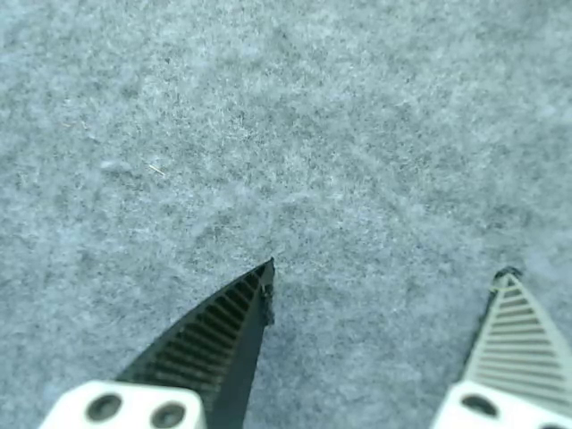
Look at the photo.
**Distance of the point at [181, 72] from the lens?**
14.2 cm

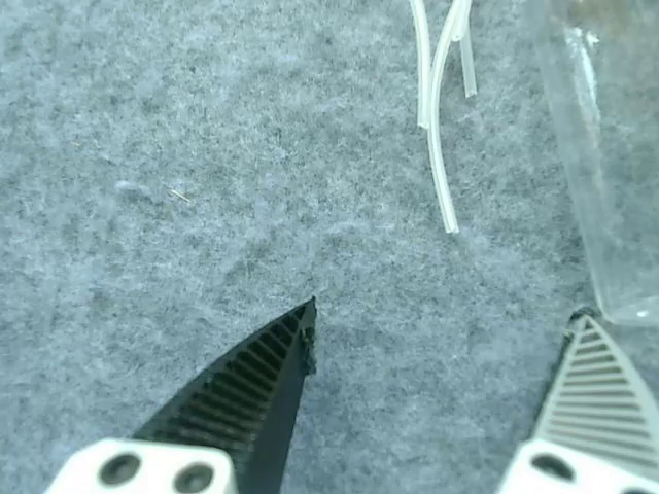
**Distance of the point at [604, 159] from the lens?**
13.0 cm

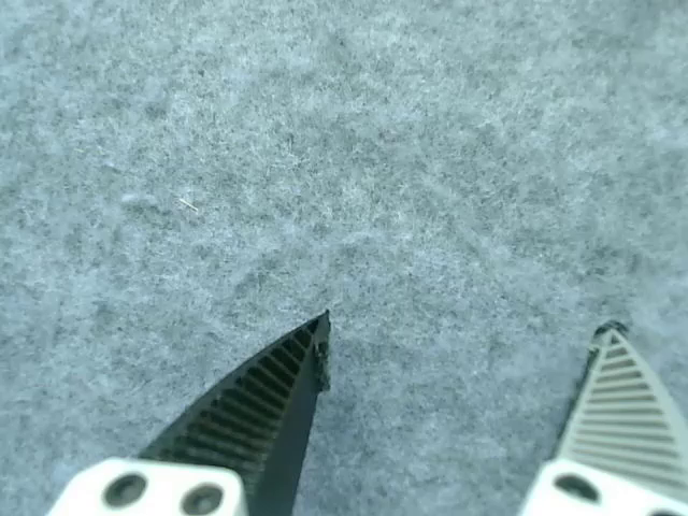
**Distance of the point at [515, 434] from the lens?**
12.9 cm

